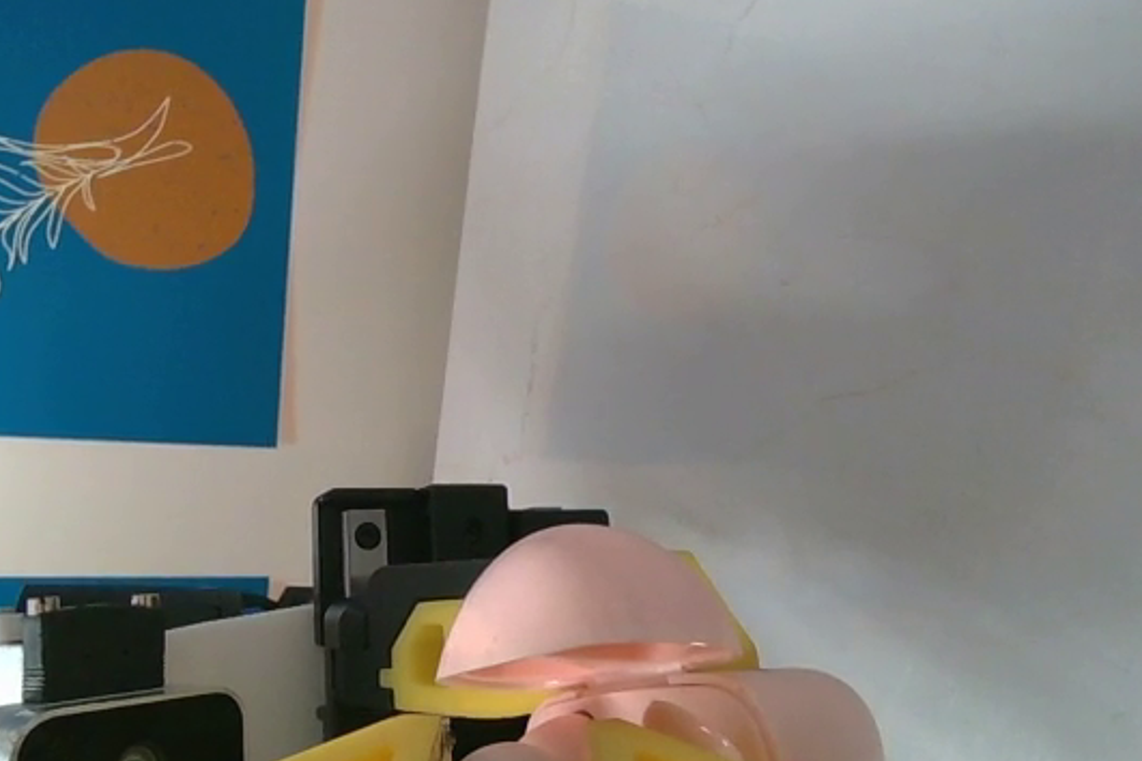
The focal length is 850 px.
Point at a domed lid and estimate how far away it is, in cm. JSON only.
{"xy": [583, 605], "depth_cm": 9.6}
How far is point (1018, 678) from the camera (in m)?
0.191
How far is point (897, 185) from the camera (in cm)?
23.2
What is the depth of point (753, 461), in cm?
29.0
